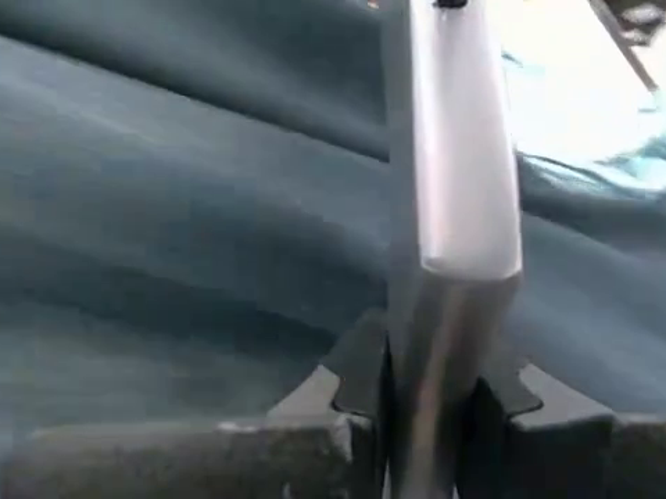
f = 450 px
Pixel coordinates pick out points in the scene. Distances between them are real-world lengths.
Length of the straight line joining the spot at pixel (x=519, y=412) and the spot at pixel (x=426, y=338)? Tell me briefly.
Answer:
Close to 1.6 cm.
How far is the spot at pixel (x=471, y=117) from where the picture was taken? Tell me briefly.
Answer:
It's 6.1 cm away.
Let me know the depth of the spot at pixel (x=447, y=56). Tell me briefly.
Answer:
6.4 cm or so.
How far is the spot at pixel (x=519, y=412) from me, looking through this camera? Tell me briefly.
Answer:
Its depth is about 5.8 cm.
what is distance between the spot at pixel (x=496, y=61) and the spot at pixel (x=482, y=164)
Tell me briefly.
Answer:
That's roughly 1.7 cm.
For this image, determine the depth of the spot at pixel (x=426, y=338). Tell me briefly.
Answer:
Estimated at 6.4 cm.
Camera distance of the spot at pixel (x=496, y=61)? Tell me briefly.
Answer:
About 6.4 cm.
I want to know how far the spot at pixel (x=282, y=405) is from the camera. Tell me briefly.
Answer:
Its depth is about 6.1 cm.
